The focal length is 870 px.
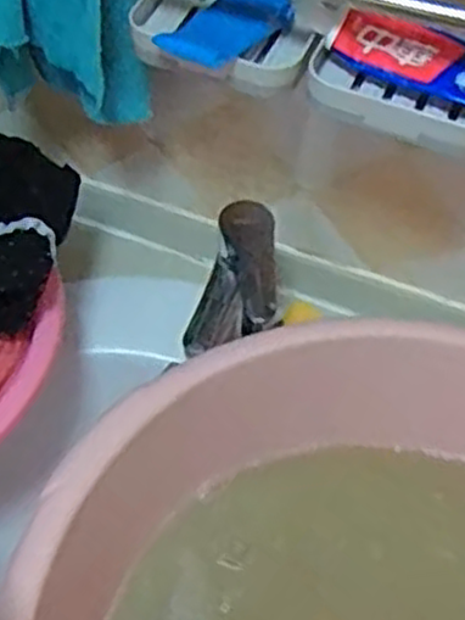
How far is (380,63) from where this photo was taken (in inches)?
22.59

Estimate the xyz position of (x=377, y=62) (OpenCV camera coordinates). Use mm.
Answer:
(95, -163, 573)

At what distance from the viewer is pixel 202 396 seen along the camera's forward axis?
0.57 meters

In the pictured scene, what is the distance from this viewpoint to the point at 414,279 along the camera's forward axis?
791mm

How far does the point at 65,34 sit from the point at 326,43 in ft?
0.64

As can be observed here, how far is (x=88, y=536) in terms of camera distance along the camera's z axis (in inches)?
20.87

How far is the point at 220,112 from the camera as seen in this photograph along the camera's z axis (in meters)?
0.75

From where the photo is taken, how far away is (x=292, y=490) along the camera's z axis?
2.108 ft

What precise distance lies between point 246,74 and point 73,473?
0.28 metres

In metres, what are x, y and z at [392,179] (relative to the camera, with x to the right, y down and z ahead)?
(0.129, -0.108, 0.727)

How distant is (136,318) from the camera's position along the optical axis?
0.88 m

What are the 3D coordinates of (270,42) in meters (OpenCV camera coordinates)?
(0.027, -0.190, 0.607)

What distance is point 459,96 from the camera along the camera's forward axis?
0.55 metres

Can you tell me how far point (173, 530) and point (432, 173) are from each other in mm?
345

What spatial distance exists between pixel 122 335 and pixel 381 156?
1.004 feet

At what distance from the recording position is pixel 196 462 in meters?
0.61
